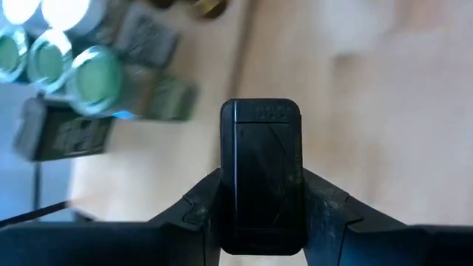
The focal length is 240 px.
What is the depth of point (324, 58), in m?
0.253
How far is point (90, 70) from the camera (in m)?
0.160
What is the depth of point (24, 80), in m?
0.192
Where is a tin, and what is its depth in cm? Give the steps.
Location: (260, 170)
Endpoints: (222, 178), (302, 176)
Apparent span = sqrt((302 - 222)^2 + (178 - 176)^2) = 80 px
Real span: about 2.9 cm
Distance = focal length * real span / apparent span = 240 * 2.9 / 80 = 8.7 cm
